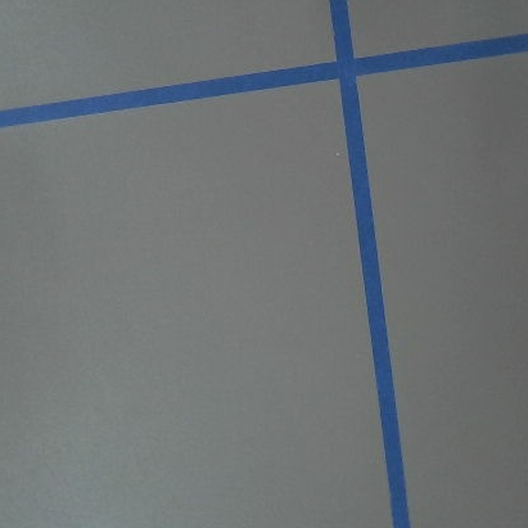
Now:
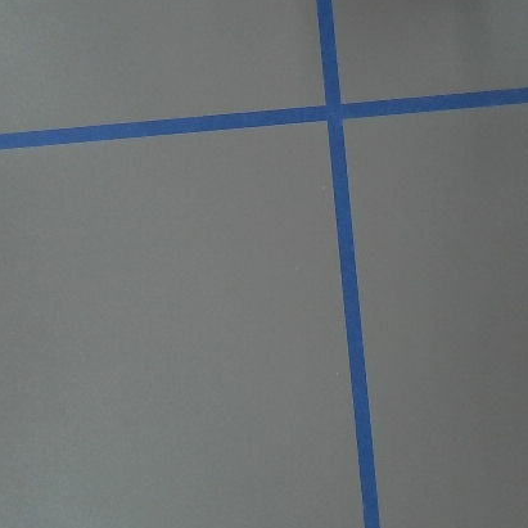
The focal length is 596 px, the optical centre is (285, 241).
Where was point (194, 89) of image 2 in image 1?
[191, 51]
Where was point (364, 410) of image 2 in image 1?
[389, 393]
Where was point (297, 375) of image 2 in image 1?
[316, 358]
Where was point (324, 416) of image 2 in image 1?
[346, 401]
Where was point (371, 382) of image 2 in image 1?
[396, 363]
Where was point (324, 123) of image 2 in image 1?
[335, 82]
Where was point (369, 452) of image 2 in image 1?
[396, 437]
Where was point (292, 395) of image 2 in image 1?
[311, 378]
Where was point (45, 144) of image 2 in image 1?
[36, 121]
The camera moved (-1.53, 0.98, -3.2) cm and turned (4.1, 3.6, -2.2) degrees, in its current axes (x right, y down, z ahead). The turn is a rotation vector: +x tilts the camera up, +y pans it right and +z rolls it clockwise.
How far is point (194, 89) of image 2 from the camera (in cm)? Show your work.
In image 1: (191, 51)
Lens distortion: small
Corrected for the turn = (191, 51) rotated by (-4.1, -3.6, 2.2) degrees = (161, 91)
Shift in x = 161 - 194 = -33 px
Pixels from centre = 161 - 285 = -124 px
Depth = (focal length * move right - pixels from centre * move ahead) / shift = (596 * (-1.53) - (-124) * (-3.2)) / (-33) = (-911.88 - 396.8) / (-33) = -1308.68 / (-33) = 39.7 cm
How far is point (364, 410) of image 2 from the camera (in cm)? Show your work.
In image 1: (389, 393)
Lens distortion: small
Corrected for the turn = (389, 393) rotated by (-4.1, -3.6, 2.2) degrees = (346, 441)
Shift in y = 441 - 410 = 31 px
Pixels from centre = 441 - 241 = 200 px
Depth = (focal length * move down - pixels from centre * move ahead) / shift = (596 * 0.98 - 200 * (-3.2)) / 31 = (584.08 - (-640)) / 31 = 1224.08 / 31 = 39.5 cm
